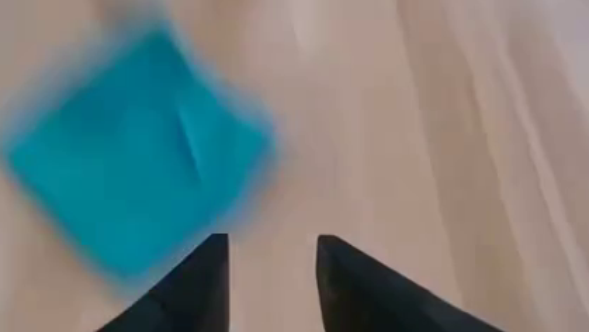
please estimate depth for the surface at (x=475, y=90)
14.3 in

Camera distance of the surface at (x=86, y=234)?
10.2 in

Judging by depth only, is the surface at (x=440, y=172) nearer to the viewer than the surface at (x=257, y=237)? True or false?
false

